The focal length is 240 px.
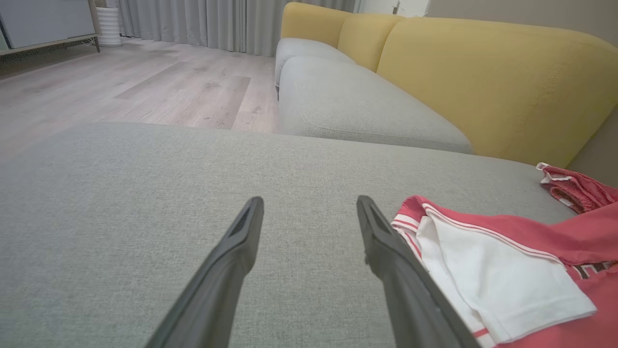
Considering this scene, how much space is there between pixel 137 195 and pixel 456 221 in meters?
0.339

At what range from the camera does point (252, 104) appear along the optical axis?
5.247 ft

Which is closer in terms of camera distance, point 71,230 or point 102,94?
point 71,230

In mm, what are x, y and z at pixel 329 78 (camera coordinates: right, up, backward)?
(82, 424, -934)

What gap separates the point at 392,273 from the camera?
7.3 centimetres

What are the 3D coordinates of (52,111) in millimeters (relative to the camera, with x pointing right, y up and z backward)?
(-1288, 366, -1110)

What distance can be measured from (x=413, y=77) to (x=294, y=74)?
578mm

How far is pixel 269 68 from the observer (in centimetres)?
263.4

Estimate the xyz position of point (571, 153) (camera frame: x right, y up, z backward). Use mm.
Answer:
(819, 96, -689)

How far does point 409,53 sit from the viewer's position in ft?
3.884

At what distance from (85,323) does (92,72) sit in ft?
7.479

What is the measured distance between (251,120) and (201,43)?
258.8cm

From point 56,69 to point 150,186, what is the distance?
7.554 feet

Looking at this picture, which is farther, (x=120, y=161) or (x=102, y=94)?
(x=102, y=94)

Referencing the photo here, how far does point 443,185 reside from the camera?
350 mm

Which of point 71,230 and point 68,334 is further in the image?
point 71,230

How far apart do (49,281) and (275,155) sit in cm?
26.5

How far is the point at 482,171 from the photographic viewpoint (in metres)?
0.431

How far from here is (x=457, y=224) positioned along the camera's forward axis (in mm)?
241

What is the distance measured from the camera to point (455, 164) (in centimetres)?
43.8

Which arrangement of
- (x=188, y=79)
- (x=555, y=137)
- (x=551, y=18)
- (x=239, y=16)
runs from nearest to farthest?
(x=555, y=137) → (x=551, y=18) → (x=188, y=79) → (x=239, y=16)

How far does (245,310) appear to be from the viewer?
17.4 centimetres

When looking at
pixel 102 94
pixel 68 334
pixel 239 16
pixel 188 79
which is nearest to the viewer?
pixel 68 334
